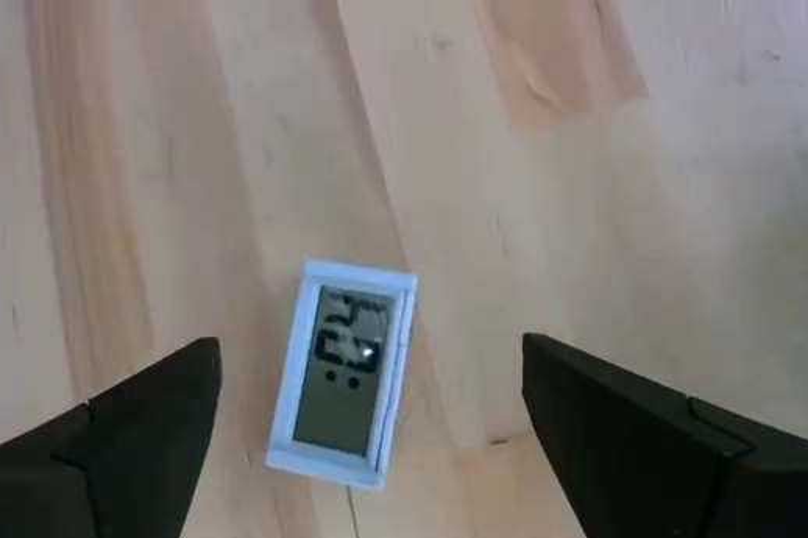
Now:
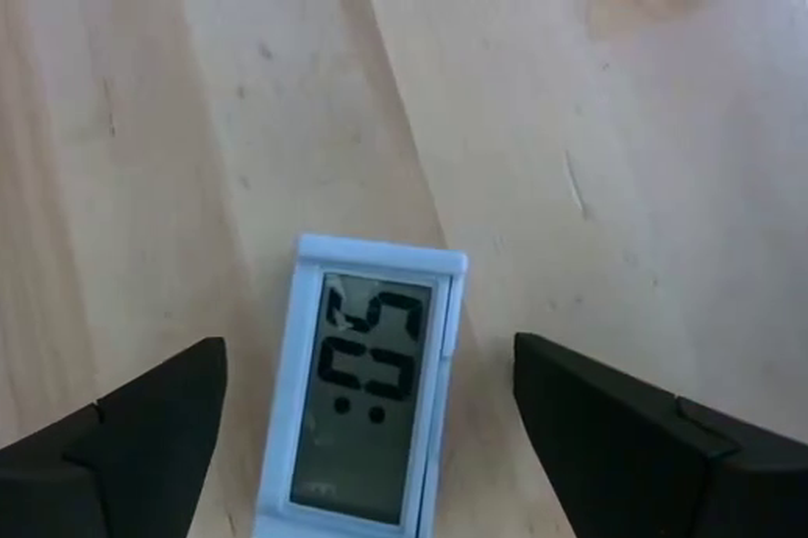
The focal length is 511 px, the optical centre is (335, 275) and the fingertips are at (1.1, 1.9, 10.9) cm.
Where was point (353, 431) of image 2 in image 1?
[337, 393]
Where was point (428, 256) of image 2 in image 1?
[391, 276]
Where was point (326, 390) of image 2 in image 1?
[320, 365]
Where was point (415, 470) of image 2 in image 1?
[378, 420]
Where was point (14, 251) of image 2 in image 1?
[98, 263]
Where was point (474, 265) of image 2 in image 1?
[423, 283]
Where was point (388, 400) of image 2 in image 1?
[362, 373]
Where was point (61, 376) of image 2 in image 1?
[128, 356]
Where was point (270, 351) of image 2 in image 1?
[282, 338]
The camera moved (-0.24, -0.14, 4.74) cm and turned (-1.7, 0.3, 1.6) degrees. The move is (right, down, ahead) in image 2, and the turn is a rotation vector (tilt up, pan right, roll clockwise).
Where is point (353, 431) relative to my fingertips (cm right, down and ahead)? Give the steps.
Same point in image 1: (337, 393)
Lens distortion: small
Without the rotation = (337, 393) rotated by (1.7, -0.3, -1.6) degrees = (337, 377)
Parallax in y = 377 - 431 = -54 px
Pixels from centre = 377 - 275 = 102 px
Depth = (focal length × move down - pixels from centre × move ahead) / parallax = (511 × (-0.14) - 102 × 4.74) / (-54) = (-71.54 - 483.48) / (-54) = -555.02 / (-54) = 10.3 cm
Right of the camera = (x - centre x) × depth / focal length = (353 - 335) × 10.3 / 511 = 0.4 cm
Down from the camera = (y - centre y) × depth / focal length = (431 - 275) × 10.3 / 511 = 3.1 cm
Offset = (right, down, depth) - fingertips = (0.4, 3.1, 10.3) - (1.1, 1.9, 10.9) = (-0.7, 1.2, -0.6) cm
Between the fingers? yes
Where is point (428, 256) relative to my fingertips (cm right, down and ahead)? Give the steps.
Same point in image 1: (391, 276)
Lens distortion: small
Without the rotation = (391, 276) rotated by (1.7, -0.3, -1.6) degrees = (388, 259)
Parallax in x = 388 - 428 = -40 px
Pixels from centre = 388 - 335 = 53 px
Depth = (focal length × move right - pixels from centre × move ahead) / parallax = (511 × (-0.24) - 53 × 4.74) / (-40) = (-122.64 - 251.22) / (-40) = -373.86 / (-40) = 9.3 cm
Right of the camera = (x - centre x) × depth / focal length = (428 - 335) × 9.3 / 511 = 1.7 cm
Down from the camera = (y - centre y) × depth / focal length = (256 - 275) × 9.3 / 511 = -0.3 cm
Offset = (right, down, depth) - fingertips = (1.7, -0.3, 9.3) - (1.1, 1.9, 10.9) = (0.6, -2.2, -1.6) cm
Between the fingers? no
